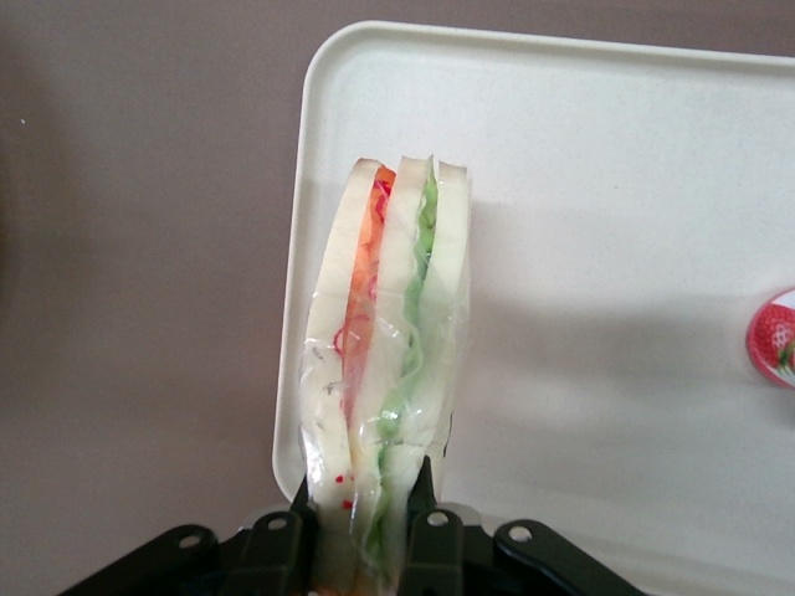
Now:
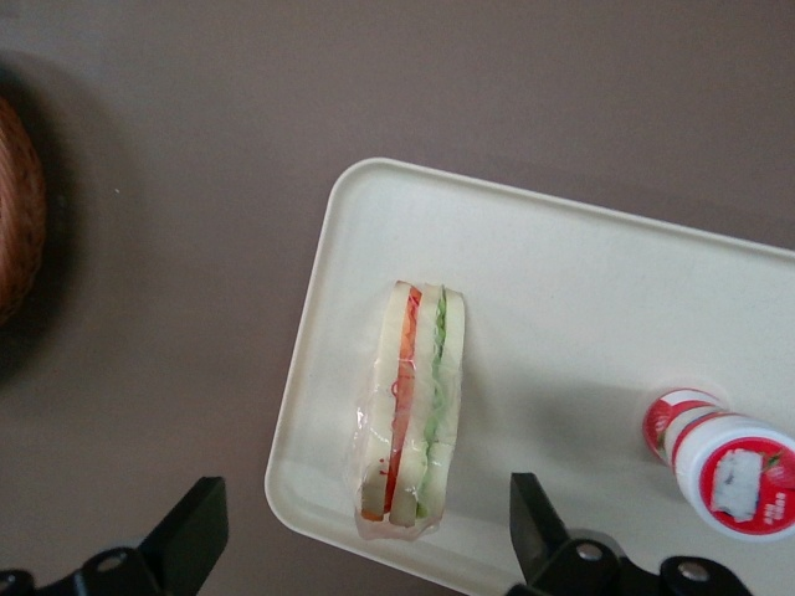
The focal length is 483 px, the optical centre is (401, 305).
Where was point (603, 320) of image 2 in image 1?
[686, 210]
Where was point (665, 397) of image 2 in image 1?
[778, 300]
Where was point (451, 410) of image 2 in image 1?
moved
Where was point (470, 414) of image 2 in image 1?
[519, 351]
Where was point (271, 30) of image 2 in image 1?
out of view
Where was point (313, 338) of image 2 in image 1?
[308, 280]
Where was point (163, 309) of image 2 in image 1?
[113, 269]
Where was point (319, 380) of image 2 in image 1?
hidden
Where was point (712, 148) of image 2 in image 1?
out of view
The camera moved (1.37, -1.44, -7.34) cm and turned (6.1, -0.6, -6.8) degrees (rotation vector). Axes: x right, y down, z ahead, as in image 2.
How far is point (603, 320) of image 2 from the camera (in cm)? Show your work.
In image 1: (686, 210)
Lens distortion: small
Without the rotation = (686, 210) rotated by (-6.1, 0.6, 6.8) degrees = (696, 296)
Shift in x = 696 - 603 = 93 px
Pixels from centre = 696 - 401 = 295 px
Depth = (focal length * move right - pixels from centre * move ahead) / shift = (483 * 1.37 - 295 * (-7.34)) / 93 = (661.71 - (-2165.3)) / 93 = 2827.01 / 93 = 30.4 cm
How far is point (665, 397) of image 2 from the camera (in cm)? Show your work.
In image 1: (778, 300)
Lens distortion: small
Without the rotation = (778, 300) rotated by (-6.1, 0.6, 6.8) degrees = (785, 398)
Shift in x = 785 - 665 = 120 px
Pixels from centre = 785 - 401 = 384 px
Depth = (focal length * move right - pixels from centre * move ahead) / shift = (483 * 1.37 - 384 * (-7.34)) / 120 = (661.71 - (-2818.56)) / 120 = 3480.27 / 120 = 29.0 cm
